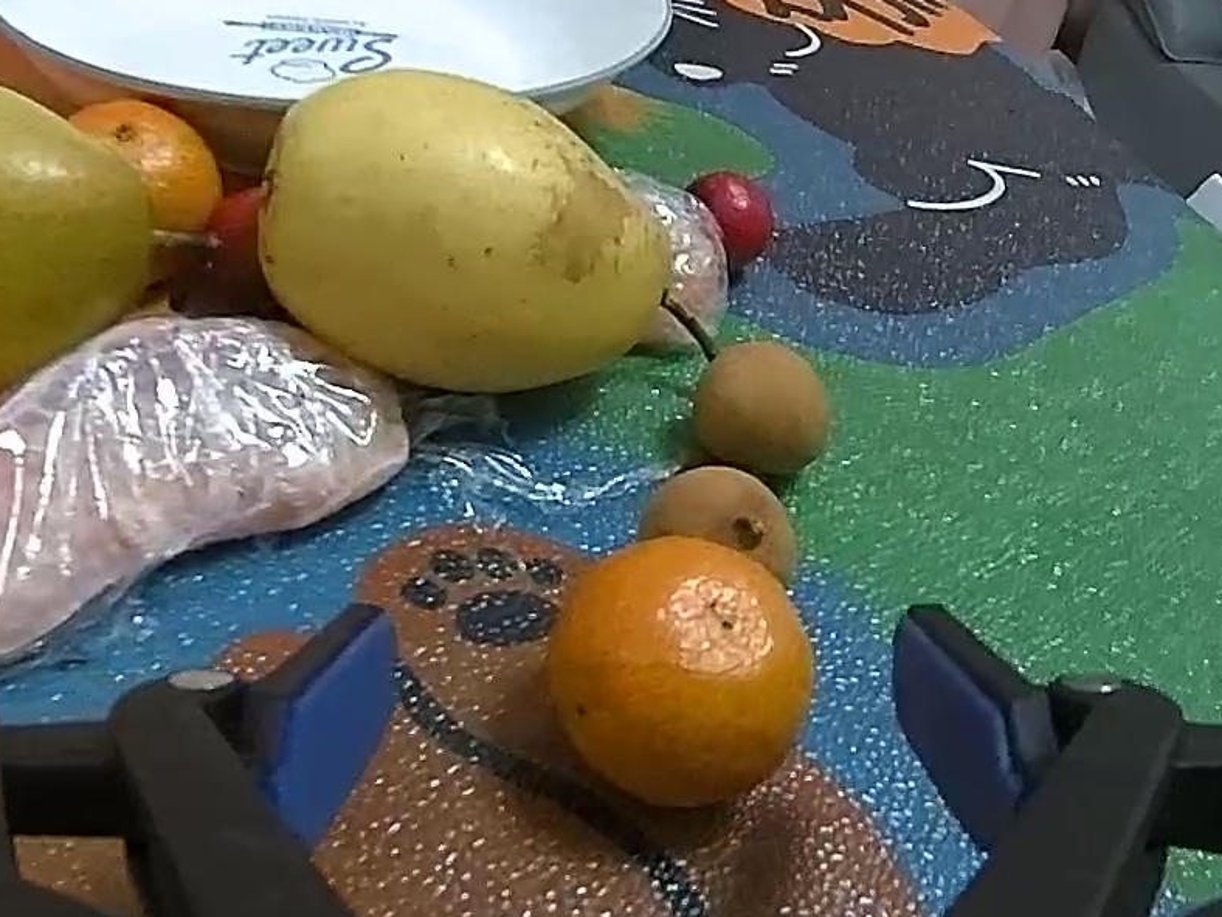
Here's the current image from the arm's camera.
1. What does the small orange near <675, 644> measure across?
3.7 cm
